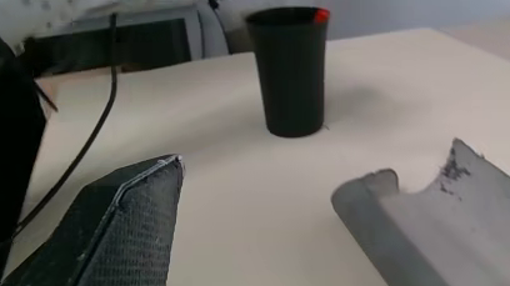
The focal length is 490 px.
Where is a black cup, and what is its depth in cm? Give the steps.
Position in the image: (283, 79)
Opposite edges: (259, 72), (324, 72)
Apparent size = 324 - 259 = 65 px
Actual size ≈ 5.7 cm
Distance from the camera = focal length · actual size / apparent size = 490 · 5.7 / 65 = 43.0 cm
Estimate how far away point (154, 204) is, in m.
0.084
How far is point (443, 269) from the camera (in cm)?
28.5
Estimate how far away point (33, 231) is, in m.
0.345
